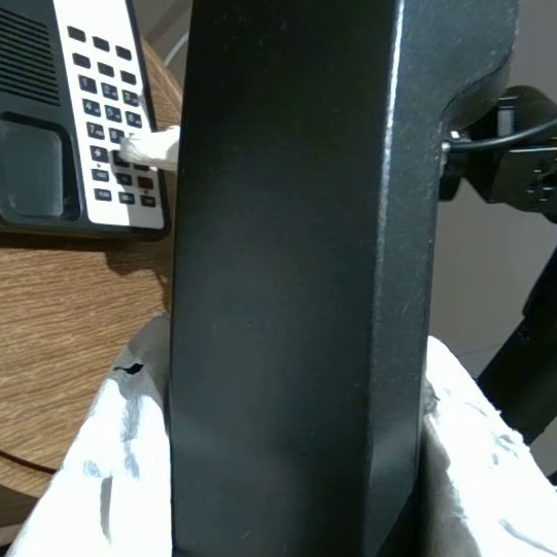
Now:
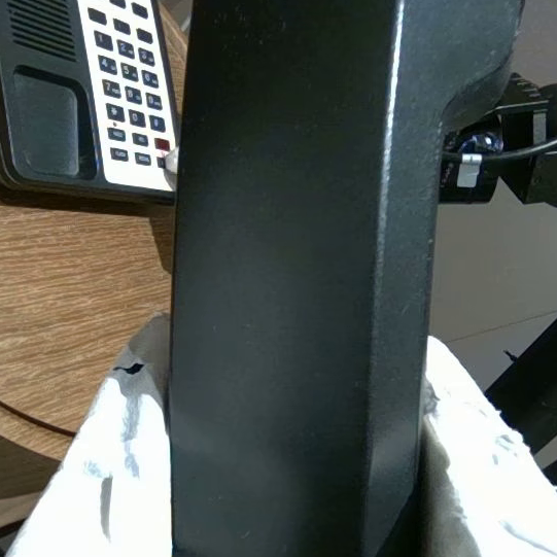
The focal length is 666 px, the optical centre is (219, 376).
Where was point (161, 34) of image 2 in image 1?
[144, 74]
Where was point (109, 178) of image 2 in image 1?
[93, 218]
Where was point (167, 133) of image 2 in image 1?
[150, 171]
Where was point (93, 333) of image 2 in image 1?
[76, 370]
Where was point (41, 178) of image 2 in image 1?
[25, 221]
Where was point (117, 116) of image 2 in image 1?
[101, 158]
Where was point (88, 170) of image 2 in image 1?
[71, 211]
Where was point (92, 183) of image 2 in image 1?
[75, 224]
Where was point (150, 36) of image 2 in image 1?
[134, 77]
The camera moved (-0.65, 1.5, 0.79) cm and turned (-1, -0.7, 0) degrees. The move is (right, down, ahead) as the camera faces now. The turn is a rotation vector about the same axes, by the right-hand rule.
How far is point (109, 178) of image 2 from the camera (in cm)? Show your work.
Match in image 1: (93, 218)
Lens distortion: small
With the camera's turn undone = (93, 218) rotated by (1, 0.7, 0) degrees = (101, 206)
Shift in y = 206 - 178 = 28 px
Pixels from centre = 206 - 376 = -170 px
Depth = (focal length * move down - pixels from centre * move ahead) / shift = (666 * 1.5 - (-170) * 0.79) / 28 = (999 - (-134.3)) / 28 = 1133.3 / 28 = 40.5 cm
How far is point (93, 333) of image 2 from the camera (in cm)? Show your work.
Match in image 1: (76, 370)
Lens distortion: small
With the camera's turn undone = (76, 370) rotated by (1, 0.7, 0) degrees = (84, 358)
Shift in y = 358 - 333 = 25 px
Pixels from centre = 358 - 376 = -18 px
Depth = (focal length * move down - pixels from centre * move ahead) / shift = (666 * 1.5 - (-18) * 0.79) / 25 = (999 - (-14.22)) / 25 = 1013.22 / 25 = 40.5 cm
